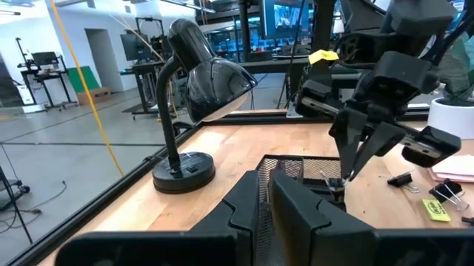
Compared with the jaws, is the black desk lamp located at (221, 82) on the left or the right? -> left
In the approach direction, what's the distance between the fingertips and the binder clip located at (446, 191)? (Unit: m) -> 0.199
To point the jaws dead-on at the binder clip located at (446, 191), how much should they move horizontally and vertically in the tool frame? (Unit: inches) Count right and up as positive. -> [+11.4, -5.4]
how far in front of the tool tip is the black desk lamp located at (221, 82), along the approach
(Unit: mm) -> 262
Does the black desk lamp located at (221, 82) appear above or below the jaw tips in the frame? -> above
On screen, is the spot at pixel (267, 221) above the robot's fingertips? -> no
